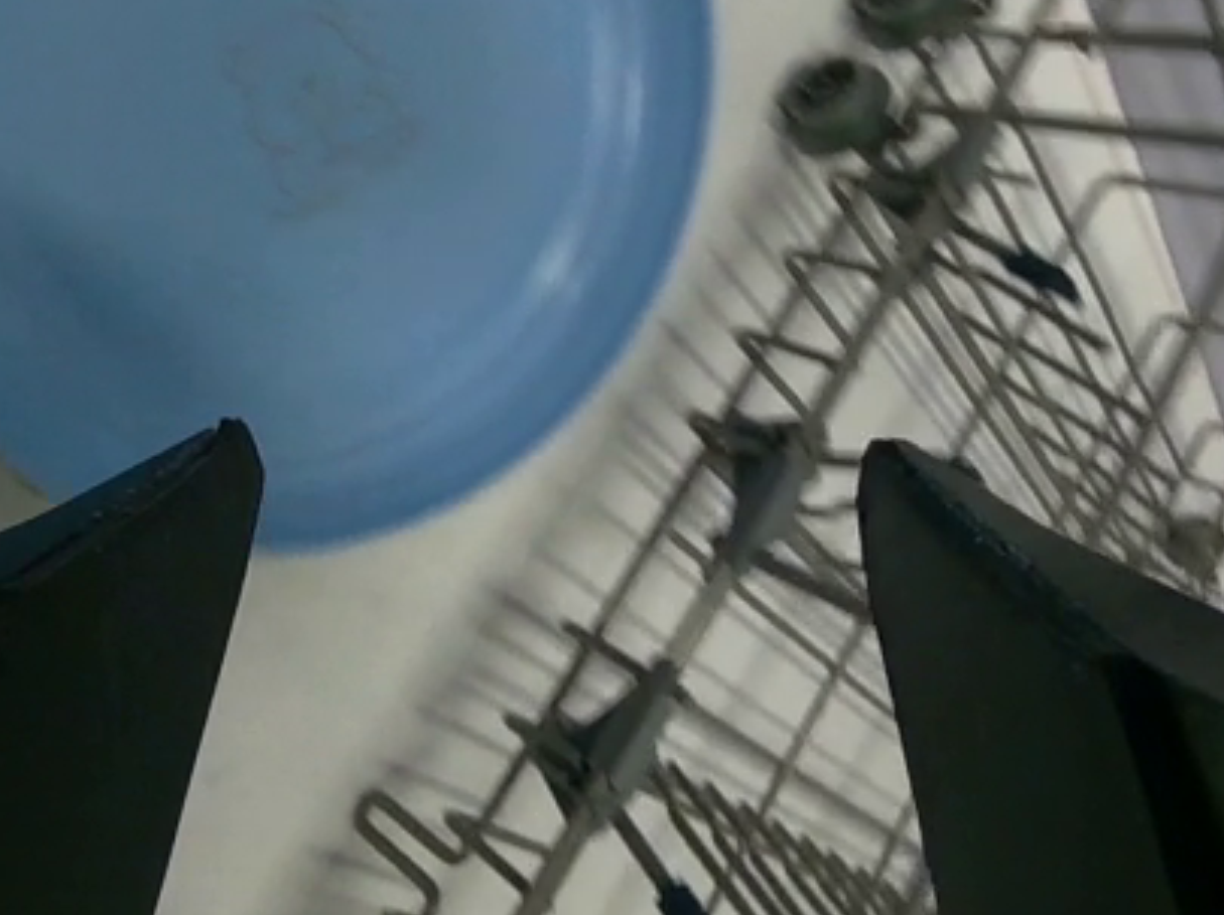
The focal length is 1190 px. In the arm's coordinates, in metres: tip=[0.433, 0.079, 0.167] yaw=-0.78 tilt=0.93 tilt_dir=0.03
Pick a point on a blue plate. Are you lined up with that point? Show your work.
Blue plate: pixel (273, 22)
Where the gripper would land if it went straight down: (126, 273)
Offset right in the picture ≈ 0.036 m
Offset up in the picture ≈ 0.051 m
Picture right, in the arm's axes = (cos(yaw), sin(yaw)) = (cos(-0.78), sin(-0.78)) = (0.711, -0.703)
Picture up, in the arm's axes = (-sin(yaw), cos(yaw)) = (0.703, 0.711)
Move = offset right × picture right + offset up × picture up = 0.036 × (0.711, -0.703) + 0.051 × (0.703, 0.711) = (0.061, 0.011) m
New position = tip + move = (0.433, 0.079) + (0.061, 0.011) = (0.494, 0.090) m
Distance to move = √(0.061² + 0.011²) = 0.062 m
Lined up (within 0.02 m)? 0.062 ≥ 0.02, so no
